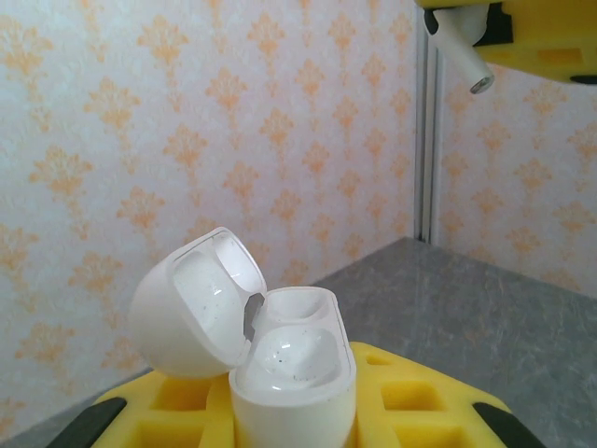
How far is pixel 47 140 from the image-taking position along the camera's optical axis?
0.379m

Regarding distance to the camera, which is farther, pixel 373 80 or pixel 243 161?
pixel 373 80

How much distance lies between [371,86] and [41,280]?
1.852 ft

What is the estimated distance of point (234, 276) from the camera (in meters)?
0.091

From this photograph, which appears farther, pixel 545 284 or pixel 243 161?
pixel 545 284

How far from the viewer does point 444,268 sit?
66.8 centimetres

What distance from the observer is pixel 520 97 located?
0.593 m

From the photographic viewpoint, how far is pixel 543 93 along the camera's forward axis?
566 mm

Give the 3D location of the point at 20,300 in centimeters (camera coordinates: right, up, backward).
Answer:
(-30.1, -8.2, -39.9)

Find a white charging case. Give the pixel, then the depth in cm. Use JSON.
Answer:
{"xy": [291, 373], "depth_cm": 6.5}

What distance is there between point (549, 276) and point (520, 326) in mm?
200

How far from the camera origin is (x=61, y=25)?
362 millimetres

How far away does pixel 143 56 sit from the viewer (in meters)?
0.413

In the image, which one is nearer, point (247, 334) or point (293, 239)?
point (247, 334)

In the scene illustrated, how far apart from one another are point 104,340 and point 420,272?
0.514 metres

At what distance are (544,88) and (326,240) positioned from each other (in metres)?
0.419

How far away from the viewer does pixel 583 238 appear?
1.923 feet

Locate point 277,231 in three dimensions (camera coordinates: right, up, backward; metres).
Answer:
(-0.026, -0.011, -0.592)
